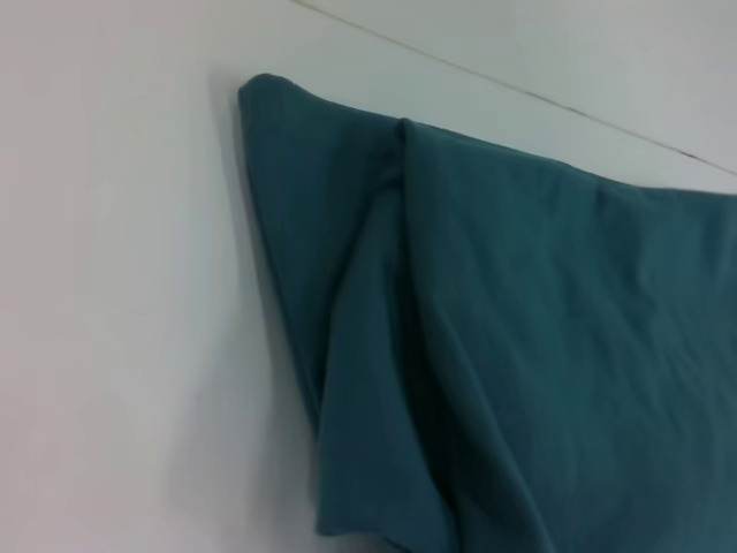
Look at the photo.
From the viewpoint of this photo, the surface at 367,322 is 8.8 inches away.
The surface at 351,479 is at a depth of 7.8 inches.
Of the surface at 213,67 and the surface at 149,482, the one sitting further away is the surface at 213,67.
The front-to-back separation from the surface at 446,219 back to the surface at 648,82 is 8.7 inches.
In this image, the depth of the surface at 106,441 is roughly 7.2 inches.
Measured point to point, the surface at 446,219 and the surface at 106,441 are 5.5 inches apart.
